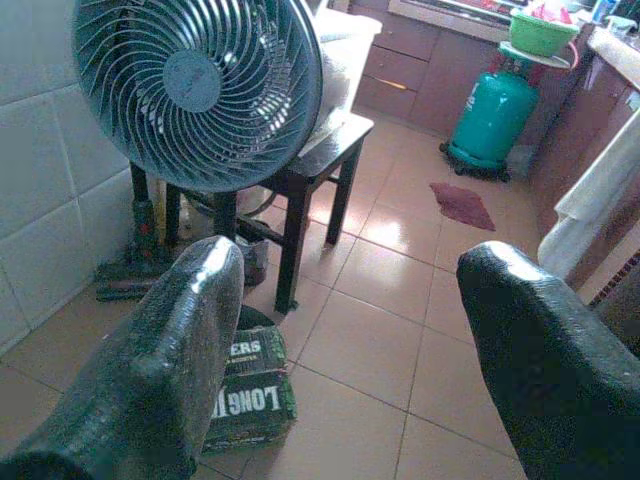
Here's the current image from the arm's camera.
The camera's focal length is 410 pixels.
lens-to-point (152,96) distance (centimeters) ... 42.4
point (397,395) depth (from camera) (centimeters) ... 89.2
point (167,101) depth (from camera) (centimeters) ... 41.8
camera-to-point (218,445) distance (centimeters) ... 70.1
